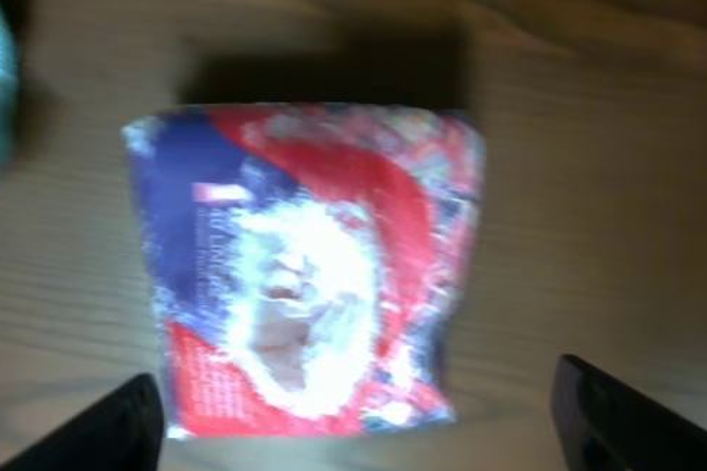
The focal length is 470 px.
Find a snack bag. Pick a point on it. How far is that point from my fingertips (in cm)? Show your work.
Where the fingertips would meet: at (343, 406), depth ≈ 9.5 cm
Snack bag: at (308, 206), depth ≈ 15.4 cm
Ahead = object depth - fingertip depth = 15.4 - 9.5 = 5.9 cm
Right of the fingertips ≈ -1.1 cm
Down from the fingertips ≈ -4.4 cm
Straight-line distance = sqrt(ahead^2 + right^2 + down^2) = sqrt(5.9^2 + (-1.1)^2 + (-4.4)^2) = 7.4 cm
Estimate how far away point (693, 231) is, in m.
0.23
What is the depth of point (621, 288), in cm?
23.4
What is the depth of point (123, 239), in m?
0.22
